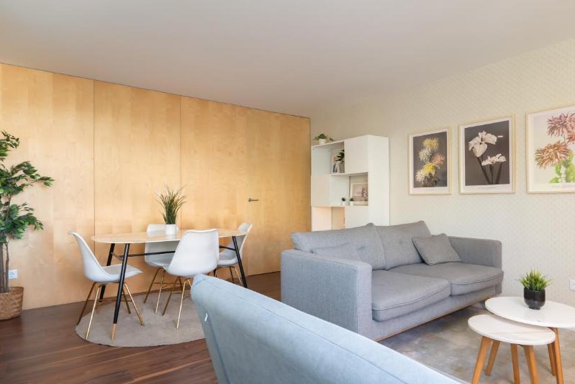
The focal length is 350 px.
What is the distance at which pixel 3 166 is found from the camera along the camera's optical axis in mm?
3667

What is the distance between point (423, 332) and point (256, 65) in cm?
295

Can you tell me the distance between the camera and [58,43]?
3.23m

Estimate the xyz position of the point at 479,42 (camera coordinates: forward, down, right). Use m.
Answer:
(3.03, -1.31, 1.69)

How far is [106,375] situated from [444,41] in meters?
3.59

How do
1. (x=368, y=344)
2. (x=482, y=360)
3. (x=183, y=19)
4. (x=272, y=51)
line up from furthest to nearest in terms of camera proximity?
(x=272, y=51), (x=183, y=19), (x=482, y=360), (x=368, y=344)

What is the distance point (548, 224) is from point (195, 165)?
4.02 m

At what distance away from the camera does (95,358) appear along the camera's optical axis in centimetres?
254

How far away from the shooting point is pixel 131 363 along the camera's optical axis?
245 cm

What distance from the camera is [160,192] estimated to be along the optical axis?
451cm

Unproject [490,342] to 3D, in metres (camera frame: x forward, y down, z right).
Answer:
(1.91, 0.85, 1.15)

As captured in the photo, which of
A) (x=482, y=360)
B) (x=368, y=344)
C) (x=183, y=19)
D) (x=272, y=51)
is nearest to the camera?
(x=368, y=344)

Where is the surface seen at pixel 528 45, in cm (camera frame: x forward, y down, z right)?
(306, -132, 217)

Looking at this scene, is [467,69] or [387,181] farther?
[387,181]

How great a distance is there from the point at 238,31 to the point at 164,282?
3022 millimetres

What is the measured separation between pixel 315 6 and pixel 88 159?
120 inches

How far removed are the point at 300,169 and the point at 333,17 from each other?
10.7 ft

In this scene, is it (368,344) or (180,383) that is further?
(180,383)

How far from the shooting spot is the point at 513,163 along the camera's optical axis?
3.28m

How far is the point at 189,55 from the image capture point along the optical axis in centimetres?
342

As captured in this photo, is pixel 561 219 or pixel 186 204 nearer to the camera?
pixel 561 219

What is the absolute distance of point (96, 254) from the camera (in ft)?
13.6

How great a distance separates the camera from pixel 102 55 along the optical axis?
3446mm
